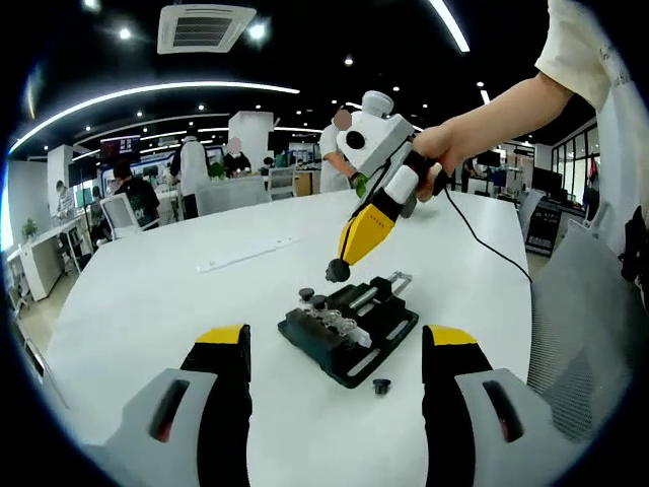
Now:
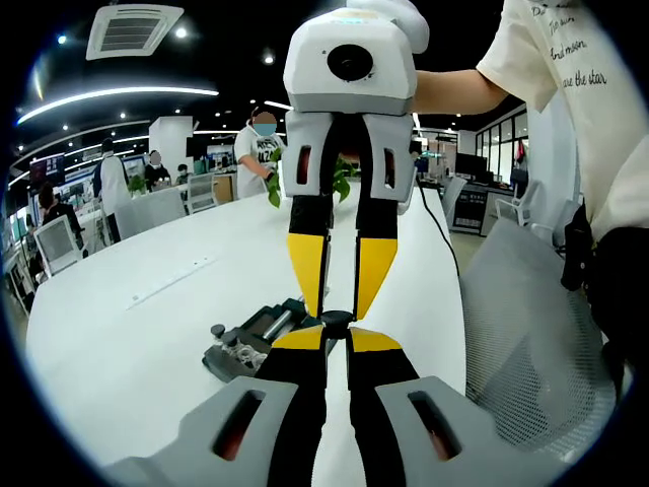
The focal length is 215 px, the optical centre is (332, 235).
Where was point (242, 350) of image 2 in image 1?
[329, 314]
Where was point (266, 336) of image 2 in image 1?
[352, 306]
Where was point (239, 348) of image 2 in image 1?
[326, 312]
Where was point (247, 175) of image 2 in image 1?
[332, 171]
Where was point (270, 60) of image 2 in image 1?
[349, 61]
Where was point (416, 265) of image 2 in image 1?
[493, 268]
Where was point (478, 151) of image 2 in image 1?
[553, 167]
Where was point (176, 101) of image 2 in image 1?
[257, 97]
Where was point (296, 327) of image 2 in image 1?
[381, 303]
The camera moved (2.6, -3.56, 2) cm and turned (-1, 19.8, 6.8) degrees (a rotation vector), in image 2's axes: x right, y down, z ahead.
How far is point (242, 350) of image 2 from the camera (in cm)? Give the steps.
Same point in image 1: (329, 314)
Lens distortion: too large to triangulate
Depth: about 19.2 cm
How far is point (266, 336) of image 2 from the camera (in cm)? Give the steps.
Same point in image 1: (352, 306)
Lens distortion: too large to triangulate
Depth: about 23.0 cm
